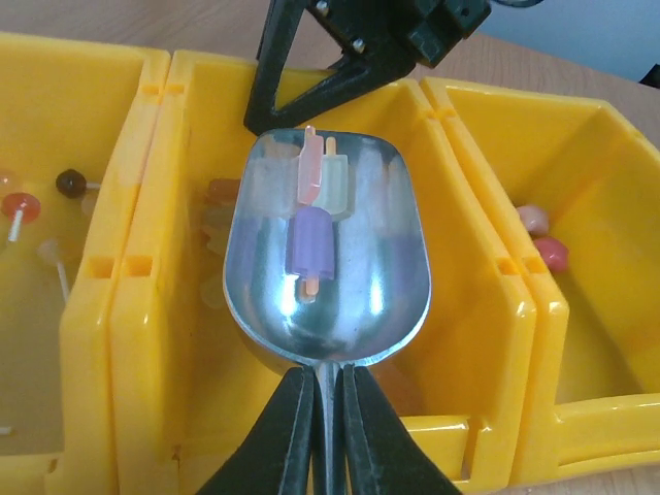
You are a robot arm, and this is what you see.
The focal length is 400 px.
depth reading for point [210, 69] = 18 cm
depth reading for point [98, 417] = 10 cm
depth reading for point [382, 141] = 15 cm
depth reading for point [468, 143] = 18 cm
depth reading for point [105, 230] = 11 cm
